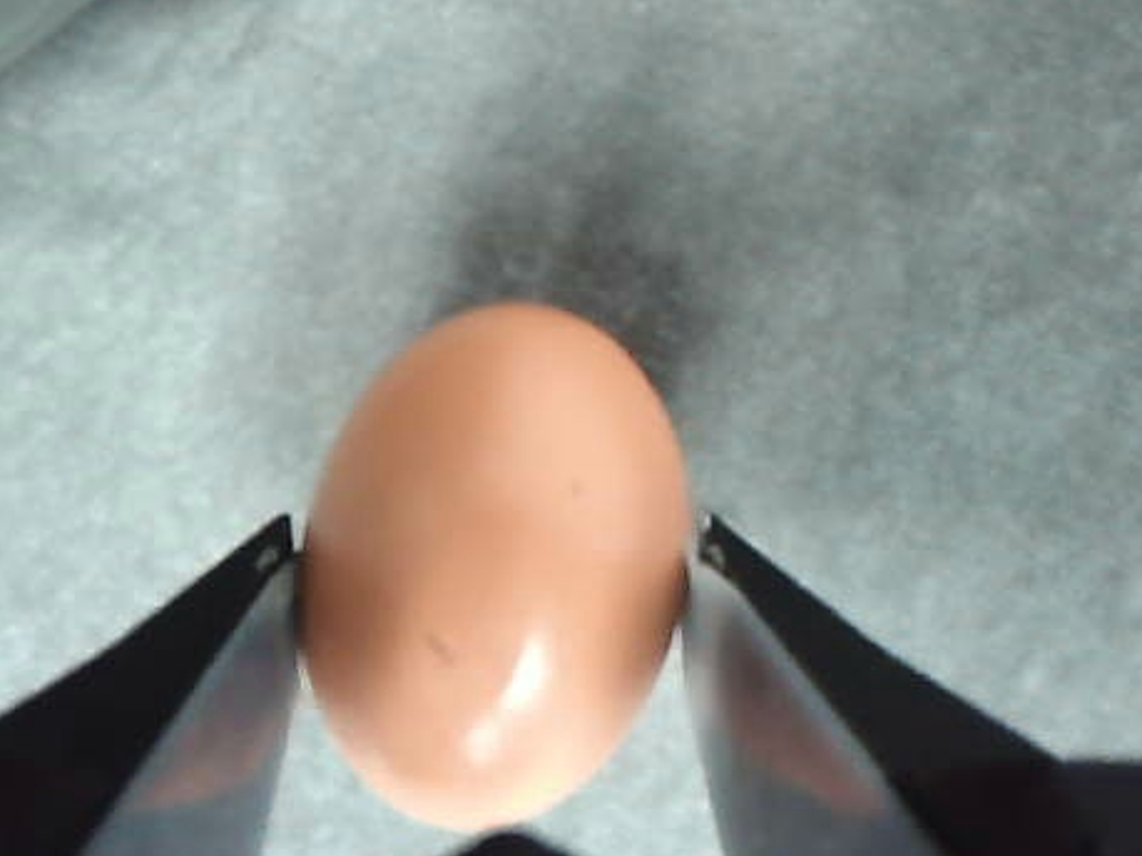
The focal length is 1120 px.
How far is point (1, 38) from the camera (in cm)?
10.4
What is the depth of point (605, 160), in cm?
14.2
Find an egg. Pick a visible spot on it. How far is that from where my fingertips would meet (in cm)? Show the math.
Where the fingertips would meet: pixel (491, 544), depth ~ 13.4 cm
Egg: pixel (503, 518), depth ~ 10.7 cm
Ahead = object depth - fingertip depth = 10.7 - 13.4 = -2.7 cm
Right of the fingertips ~ 0.1 cm
Down from the fingertips ~ -0.8 cm
Straight-line distance = sqrt(ahead**2 + right**2 + down**2) = sqrt((-2.7)**2 + 0.1**2 + (-0.8)**2) = 2.8 cm
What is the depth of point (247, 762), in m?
0.105
